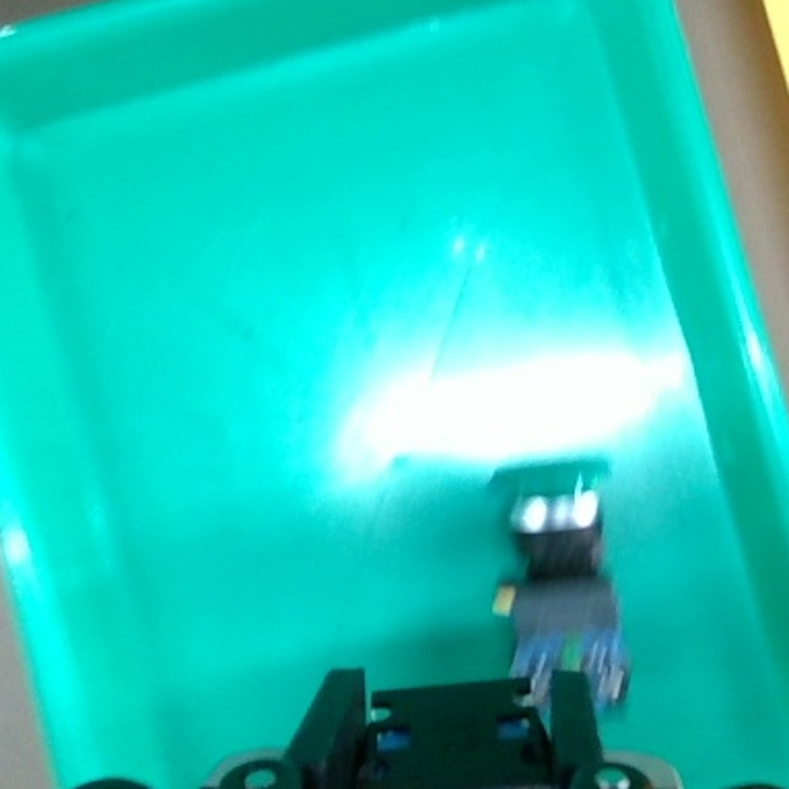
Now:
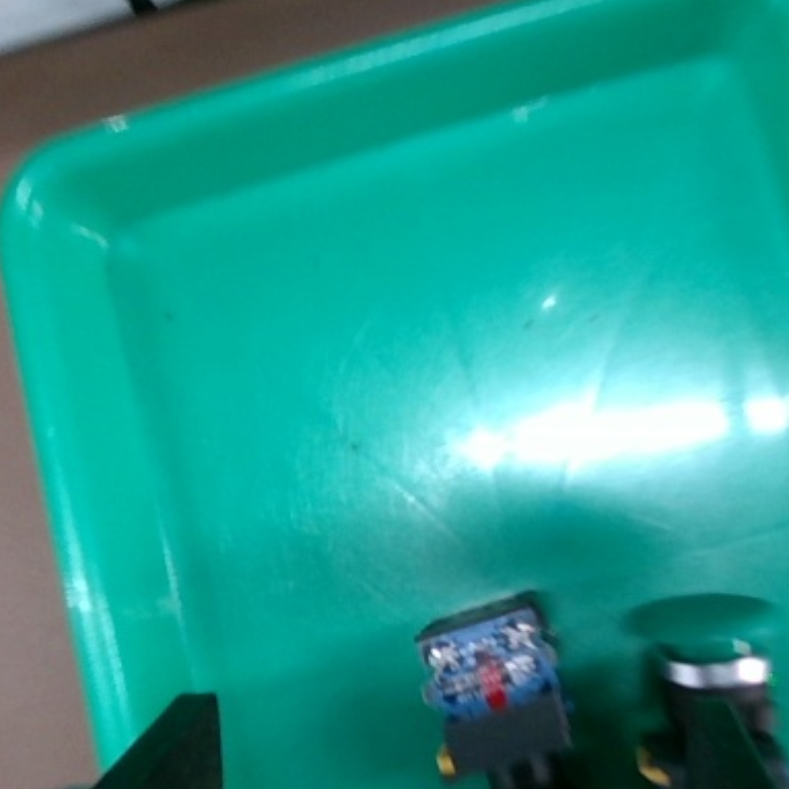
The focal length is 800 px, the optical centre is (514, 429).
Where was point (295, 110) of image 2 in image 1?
[187, 22]
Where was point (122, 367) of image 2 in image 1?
[30, 262]
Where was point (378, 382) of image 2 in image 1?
[270, 276]
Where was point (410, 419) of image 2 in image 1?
[300, 309]
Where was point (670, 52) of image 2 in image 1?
out of view
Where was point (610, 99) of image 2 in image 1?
[479, 23]
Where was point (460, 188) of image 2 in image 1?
[343, 101]
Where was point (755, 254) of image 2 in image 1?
[603, 165]
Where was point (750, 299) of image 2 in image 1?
[599, 205]
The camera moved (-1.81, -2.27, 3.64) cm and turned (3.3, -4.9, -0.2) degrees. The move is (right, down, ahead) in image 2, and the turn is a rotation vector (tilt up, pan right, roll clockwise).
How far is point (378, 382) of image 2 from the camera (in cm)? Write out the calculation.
In image 1: (270, 276)
Lens distortion: small
Without the rotation = (270, 276) rotated by (-3.3, 4.9, 0.2) degrees = (345, 325)
Disparity in y = 325 - 382 = -57 px
Pixels from centre = 325 - 429 = -104 px
Depth = (focal length * move down - pixels from centre * move ahead) / disparity = (800 * (-2.27) - (-104) * 3.64) / (-57) = (-1816 - (-378.56)) / (-57) = -1437.44 / (-57) = 25.2 cm
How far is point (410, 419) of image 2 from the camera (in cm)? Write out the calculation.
In image 1: (300, 309)
Lens distortion: small
Without the rotation = (300, 309) rotated by (-3.3, 4.9, 0.2) degrees = (373, 357)
Disparity in y = 357 - 419 = -62 px
Pixels from centre = 357 - 429 = -72 px
Depth = (focal length * move down - pixels from centre * move ahead) / disparity = (800 * (-2.27) - (-72) * 3.64) / (-62) = (-1816 - (-262.08)) / (-62) = -1553.92 / (-62) = 25.1 cm
